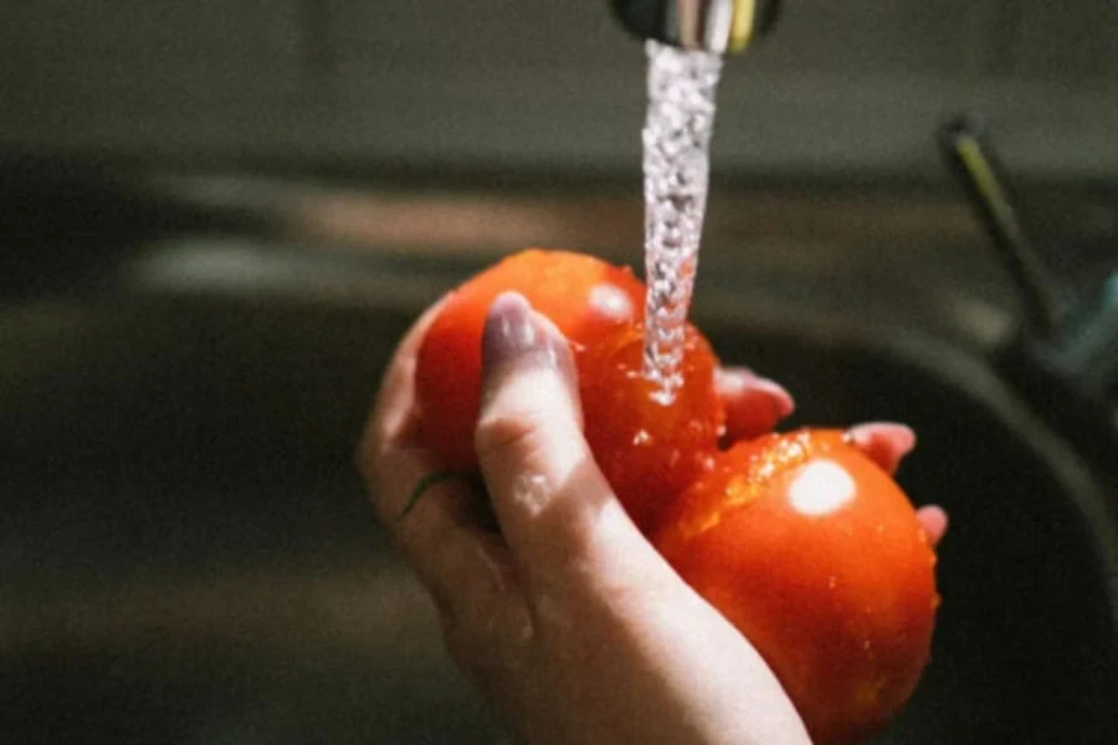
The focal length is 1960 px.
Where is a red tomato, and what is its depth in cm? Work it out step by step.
Pixel: (465, 319)
Endpoints: (420, 406), (604, 262)
Apparent span = √((604 - 420)² + (406 - 262)²) = 234 px
Physical span ≈ 5.2 cm
Distance from the camera = focal length · physical span / apparent span = 1960 · 5.2 / 234 = 43.6 cm
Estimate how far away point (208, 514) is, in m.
0.597
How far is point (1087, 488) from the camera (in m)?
0.516
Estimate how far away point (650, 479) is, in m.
0.416
